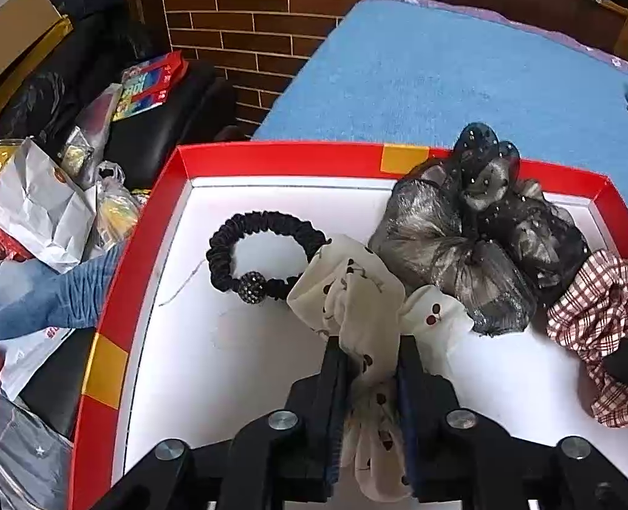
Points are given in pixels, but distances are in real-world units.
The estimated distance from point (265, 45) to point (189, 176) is 711mm.
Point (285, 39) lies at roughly 731mm from the camera.
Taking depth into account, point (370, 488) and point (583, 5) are 823mm apart.
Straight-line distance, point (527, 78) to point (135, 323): 413mm.
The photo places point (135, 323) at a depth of 150mm.
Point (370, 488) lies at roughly 98mm from the camera.
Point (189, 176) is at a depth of 204mm.
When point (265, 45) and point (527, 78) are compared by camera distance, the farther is point (265, 45).
